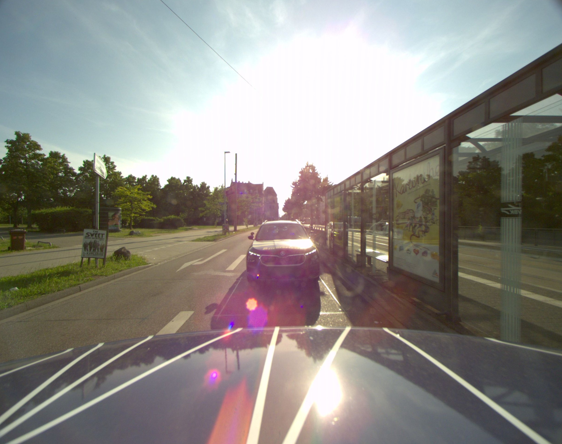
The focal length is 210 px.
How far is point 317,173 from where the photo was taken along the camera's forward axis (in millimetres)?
17048

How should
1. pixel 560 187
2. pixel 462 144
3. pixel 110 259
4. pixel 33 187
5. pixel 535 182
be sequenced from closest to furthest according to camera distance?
pixel 462 144, pixel 110 259, pixel 560 187, pixel 535 182, pixel 33 187

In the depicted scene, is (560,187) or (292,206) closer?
(560,187)

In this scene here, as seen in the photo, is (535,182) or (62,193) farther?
(62,193)

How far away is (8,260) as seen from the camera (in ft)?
25.3

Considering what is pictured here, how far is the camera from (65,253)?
9517 millimetres

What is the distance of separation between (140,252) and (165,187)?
160 feet

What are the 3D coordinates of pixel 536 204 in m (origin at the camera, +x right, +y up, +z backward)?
(27.31, 1.86, -22.92)

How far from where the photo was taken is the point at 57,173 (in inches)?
1490

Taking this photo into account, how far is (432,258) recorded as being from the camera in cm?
287

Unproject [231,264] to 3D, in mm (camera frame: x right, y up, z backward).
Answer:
(-1972, -1669, -8306)

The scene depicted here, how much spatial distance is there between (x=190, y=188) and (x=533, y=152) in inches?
2336

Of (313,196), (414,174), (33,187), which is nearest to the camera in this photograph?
(414,174)

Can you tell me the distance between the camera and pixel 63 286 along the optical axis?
5087 millimetres

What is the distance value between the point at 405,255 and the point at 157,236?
20.1 m

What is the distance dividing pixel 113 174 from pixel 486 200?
55.6 meters

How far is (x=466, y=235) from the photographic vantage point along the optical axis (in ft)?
52.1

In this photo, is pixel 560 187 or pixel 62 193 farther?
pixel 62 193

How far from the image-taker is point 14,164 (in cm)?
2859

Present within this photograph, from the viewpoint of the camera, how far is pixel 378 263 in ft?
16.2

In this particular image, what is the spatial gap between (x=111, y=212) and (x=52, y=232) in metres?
9.63

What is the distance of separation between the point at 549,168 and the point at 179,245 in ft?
102

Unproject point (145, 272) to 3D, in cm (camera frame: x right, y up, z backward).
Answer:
(-458, -171, -705)
